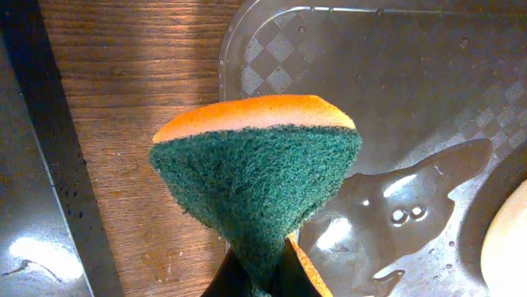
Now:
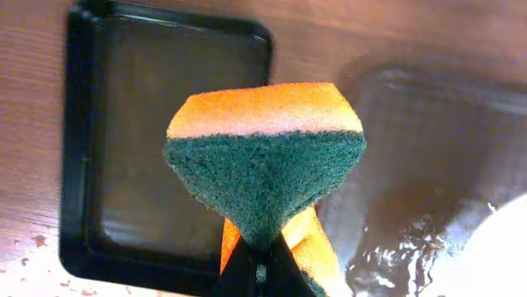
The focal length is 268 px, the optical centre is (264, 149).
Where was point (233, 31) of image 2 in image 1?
out of view
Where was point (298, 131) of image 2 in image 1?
moved
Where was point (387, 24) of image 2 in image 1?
out of view
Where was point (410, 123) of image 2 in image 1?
[349, 71]
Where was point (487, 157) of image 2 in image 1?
[463, 101]
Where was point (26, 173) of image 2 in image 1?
out of view
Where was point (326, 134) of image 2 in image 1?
moved
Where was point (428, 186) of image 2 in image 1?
[385, 161]
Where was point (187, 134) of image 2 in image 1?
moved
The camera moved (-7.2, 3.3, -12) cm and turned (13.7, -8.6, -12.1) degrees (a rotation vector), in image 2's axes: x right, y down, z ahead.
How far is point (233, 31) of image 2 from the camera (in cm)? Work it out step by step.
Same point in image 1: out of view, so can't triangulate
Estimated depth ≈ 26.8 cm
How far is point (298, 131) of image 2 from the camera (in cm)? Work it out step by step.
Same point in image 1: it moved, so can't triangulate
Estimated depth ≈ 7.0 cm
